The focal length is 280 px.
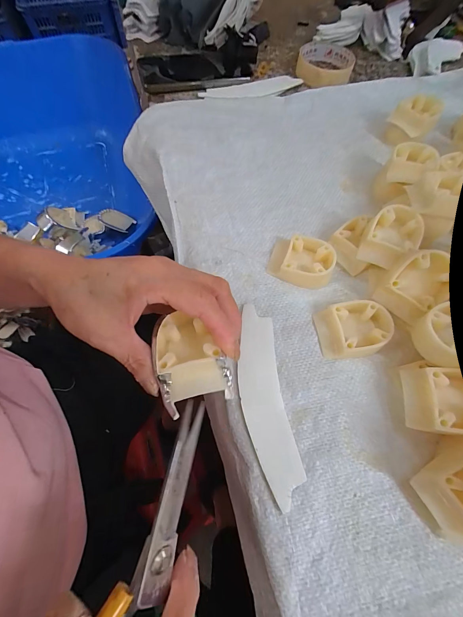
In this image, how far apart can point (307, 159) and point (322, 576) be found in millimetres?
408

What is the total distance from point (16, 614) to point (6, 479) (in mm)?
75

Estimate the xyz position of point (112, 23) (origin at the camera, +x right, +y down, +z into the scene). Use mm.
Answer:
(-568, -1367, 1346)

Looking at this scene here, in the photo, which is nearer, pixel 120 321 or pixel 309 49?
pixel 120 321

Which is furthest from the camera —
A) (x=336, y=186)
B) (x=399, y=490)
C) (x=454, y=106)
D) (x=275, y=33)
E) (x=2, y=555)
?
(x=275, y=33)

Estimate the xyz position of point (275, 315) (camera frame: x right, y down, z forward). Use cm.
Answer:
(4.1, 0.7, 26.4)

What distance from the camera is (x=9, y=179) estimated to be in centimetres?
66.2

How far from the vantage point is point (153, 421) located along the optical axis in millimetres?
461

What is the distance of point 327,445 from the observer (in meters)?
0.218

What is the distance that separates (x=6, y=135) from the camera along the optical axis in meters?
0.680

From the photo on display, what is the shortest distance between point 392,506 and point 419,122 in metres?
0.431

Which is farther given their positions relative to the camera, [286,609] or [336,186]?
[336,186]

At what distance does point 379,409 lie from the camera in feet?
0.775

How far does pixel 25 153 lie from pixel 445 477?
0.965 meters

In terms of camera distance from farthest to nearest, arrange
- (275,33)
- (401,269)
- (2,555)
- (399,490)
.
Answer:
1. (275,33)
2. (401,269)
3. (399,490)
4. (2,555)

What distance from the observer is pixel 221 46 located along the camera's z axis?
44.7cm

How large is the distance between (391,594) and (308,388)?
0.448ft

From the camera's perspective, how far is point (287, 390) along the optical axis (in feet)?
0.776

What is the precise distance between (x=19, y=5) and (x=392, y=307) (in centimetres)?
194.5

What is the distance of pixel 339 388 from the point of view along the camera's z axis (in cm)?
23.9

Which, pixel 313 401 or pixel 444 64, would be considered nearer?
pixel 313 401

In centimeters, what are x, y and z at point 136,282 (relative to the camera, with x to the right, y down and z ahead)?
(-5.5, -1.5, 16.4)

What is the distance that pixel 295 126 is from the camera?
384 millimetres
